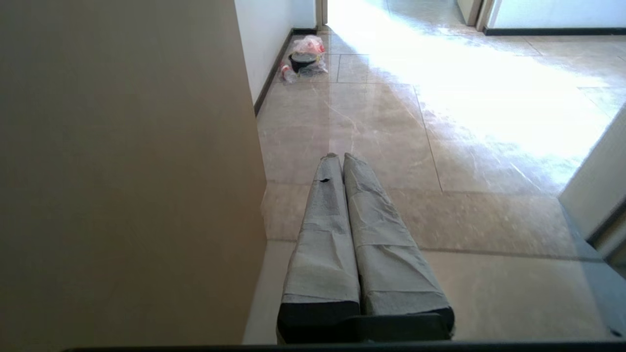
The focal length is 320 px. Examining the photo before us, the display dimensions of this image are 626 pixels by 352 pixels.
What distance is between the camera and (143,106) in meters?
0.354

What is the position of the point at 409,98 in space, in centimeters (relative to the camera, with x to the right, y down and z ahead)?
(46.8, -40.7, 155.7)

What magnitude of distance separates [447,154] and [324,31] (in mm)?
1562

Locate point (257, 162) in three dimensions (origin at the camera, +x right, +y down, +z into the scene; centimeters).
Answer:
(-16.2, -5.6, 93.4)

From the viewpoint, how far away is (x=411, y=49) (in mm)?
2022

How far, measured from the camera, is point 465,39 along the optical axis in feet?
6.960

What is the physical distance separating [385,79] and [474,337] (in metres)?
1.331

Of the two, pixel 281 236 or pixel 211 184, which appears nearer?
pixel 211 184

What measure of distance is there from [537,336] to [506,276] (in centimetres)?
14.6

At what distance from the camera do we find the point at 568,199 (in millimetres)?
985

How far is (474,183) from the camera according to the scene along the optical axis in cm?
109.9

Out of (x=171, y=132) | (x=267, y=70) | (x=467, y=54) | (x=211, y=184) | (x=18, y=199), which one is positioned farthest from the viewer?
(x=467, y=54)

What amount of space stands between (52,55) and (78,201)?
0.116 m

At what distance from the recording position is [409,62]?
1879 millimetres

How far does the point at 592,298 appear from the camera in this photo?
0.783 meters

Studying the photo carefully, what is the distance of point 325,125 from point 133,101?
3.621 ft

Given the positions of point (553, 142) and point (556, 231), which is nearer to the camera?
point (556, 231)

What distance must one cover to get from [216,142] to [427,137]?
3.261 feet

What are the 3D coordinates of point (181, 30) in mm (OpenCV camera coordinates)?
(-177, -204, 429)

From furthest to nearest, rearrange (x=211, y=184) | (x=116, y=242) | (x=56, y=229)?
(x=211, y=184) > (x=116, y=242) > (x=56, y=229)

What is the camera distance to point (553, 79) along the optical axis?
5.429 feet

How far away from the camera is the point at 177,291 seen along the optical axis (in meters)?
0.443

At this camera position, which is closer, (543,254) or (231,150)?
(231,150)
